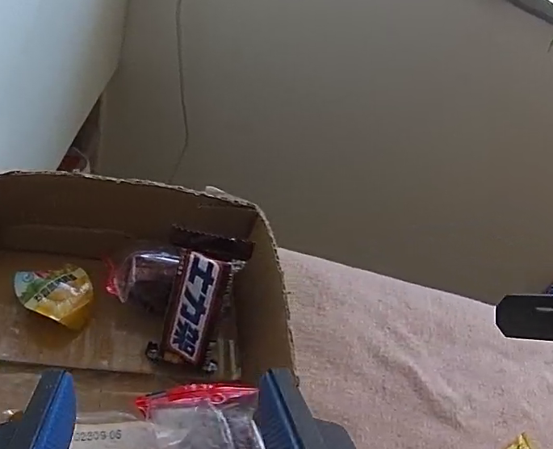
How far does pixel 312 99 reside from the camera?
2.359 ft

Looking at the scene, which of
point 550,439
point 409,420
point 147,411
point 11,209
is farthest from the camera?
point 550,439

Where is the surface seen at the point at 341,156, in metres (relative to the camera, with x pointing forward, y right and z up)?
(0.785, 0.106, 0.108)

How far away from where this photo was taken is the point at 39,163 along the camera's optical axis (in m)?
0.45

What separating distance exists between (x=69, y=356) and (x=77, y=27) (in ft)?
1.17

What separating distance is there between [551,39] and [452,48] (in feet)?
0.56

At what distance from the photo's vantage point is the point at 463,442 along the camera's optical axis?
29.2 centimetres

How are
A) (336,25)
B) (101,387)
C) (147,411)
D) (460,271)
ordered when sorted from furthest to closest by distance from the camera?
1. (460,271)
2. (336,25)
3. (101,387)
4. (147,411)

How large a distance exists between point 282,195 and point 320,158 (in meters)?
0.10

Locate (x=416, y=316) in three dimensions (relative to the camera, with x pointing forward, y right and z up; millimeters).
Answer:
(352, 105, -65)

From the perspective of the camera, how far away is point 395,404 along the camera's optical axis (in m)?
0.30

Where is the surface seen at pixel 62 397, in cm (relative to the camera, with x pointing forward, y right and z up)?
(9.5, -4.5, -3.8)

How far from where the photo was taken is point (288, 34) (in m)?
0.65

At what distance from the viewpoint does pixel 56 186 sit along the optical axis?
25.4cm

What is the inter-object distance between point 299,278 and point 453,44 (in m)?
0.49

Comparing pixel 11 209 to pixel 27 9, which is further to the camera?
pixel 27 9

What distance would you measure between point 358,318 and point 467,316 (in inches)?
4.12

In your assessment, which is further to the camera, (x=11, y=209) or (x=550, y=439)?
(x=550, y=439)

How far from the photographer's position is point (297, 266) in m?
0.35

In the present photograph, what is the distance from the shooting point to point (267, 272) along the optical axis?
0.26 m

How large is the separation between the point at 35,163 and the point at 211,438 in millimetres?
368

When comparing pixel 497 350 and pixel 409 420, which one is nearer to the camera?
pixel 409 420

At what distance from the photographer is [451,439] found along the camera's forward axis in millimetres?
292
